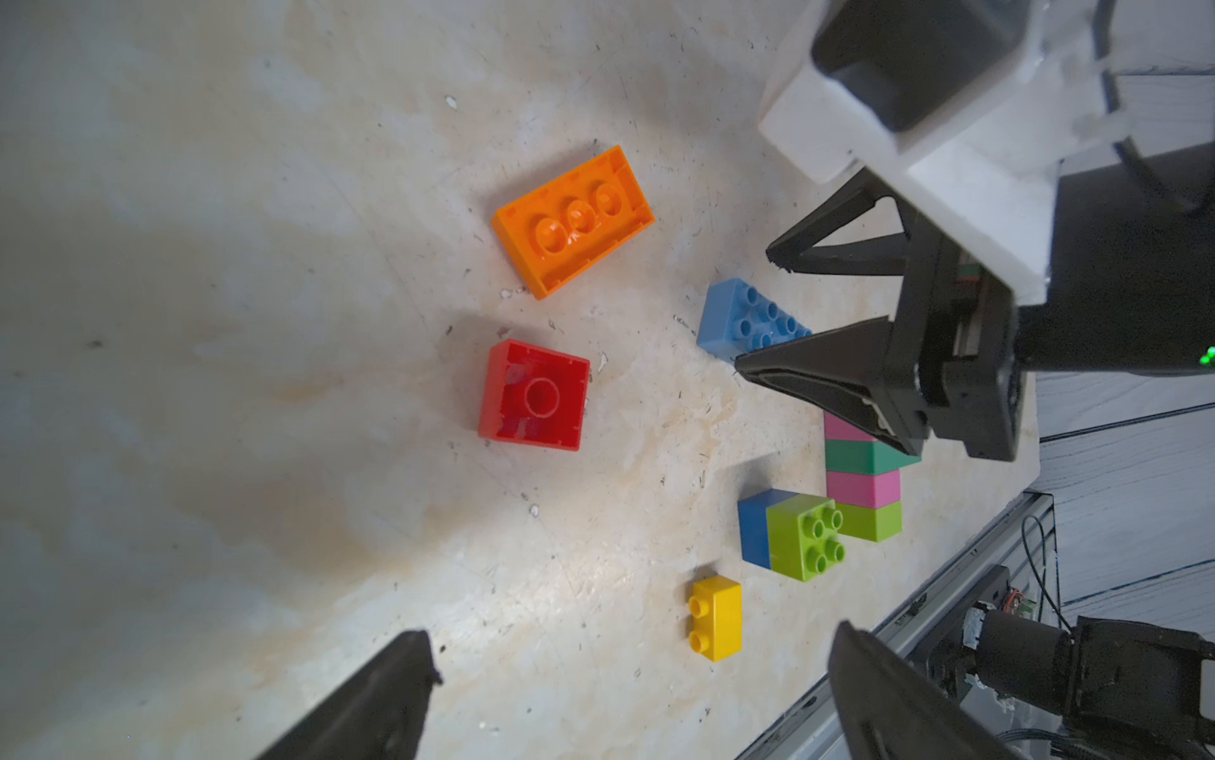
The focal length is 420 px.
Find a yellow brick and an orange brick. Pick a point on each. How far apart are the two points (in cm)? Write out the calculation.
Yellow brick: at (715, 603), depth ≈ 19.9 cm
Orange brick: at (571, 220), depth ≈ 16.6 cm
Gap in the image plane ≈ 16.6 cm
Depth gap = 19.9 - 16.6 = 3.3 cm
Total distance = √(gap in the image plane² + depth gap²) = √(16.6² + 3.3²) = 16.9 cm
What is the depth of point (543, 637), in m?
0.168
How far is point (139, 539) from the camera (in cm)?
10.8
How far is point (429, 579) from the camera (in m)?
0.145
